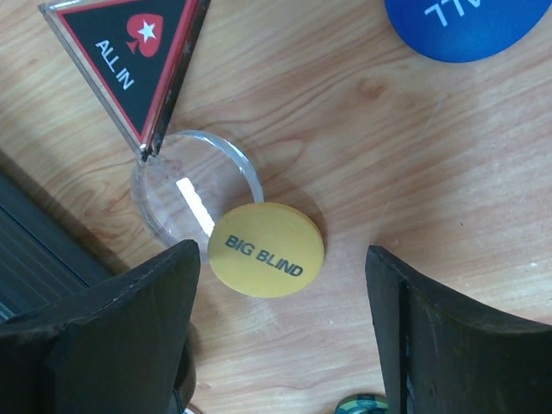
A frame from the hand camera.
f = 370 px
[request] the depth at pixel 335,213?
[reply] 14.8cm
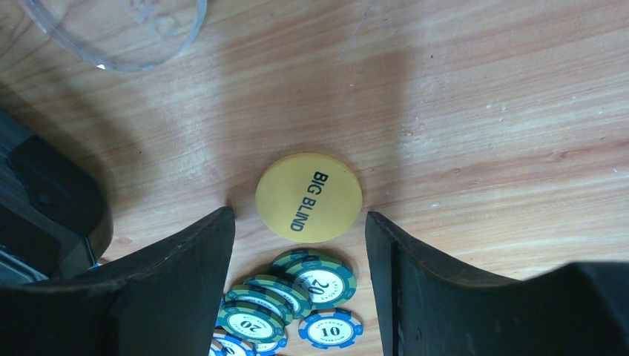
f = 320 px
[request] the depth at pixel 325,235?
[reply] 15.3cm
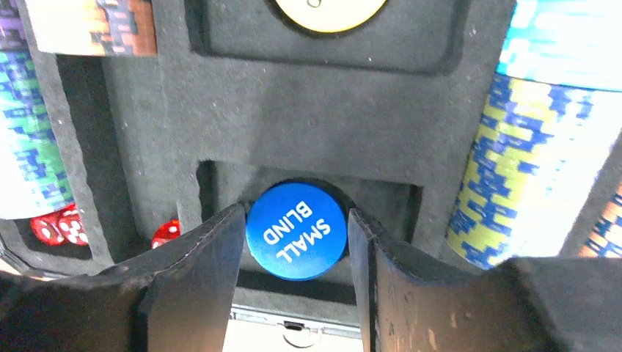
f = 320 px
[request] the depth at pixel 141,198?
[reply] 16.7cm
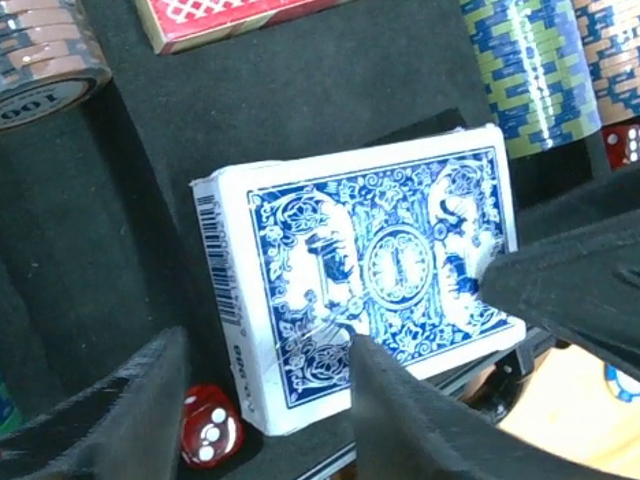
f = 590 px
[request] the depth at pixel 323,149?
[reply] 17.1cm
